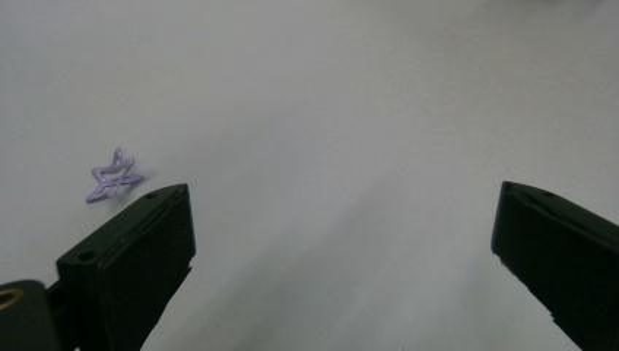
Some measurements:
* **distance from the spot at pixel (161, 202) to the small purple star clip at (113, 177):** 10.3 cm.
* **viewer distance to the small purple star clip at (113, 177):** 15.9 cm.
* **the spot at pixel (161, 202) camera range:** 7.7 cm.
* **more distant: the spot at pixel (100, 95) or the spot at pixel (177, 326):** The spot at pixel (100, 95).
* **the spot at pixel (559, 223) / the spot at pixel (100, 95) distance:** 22.5 cm.
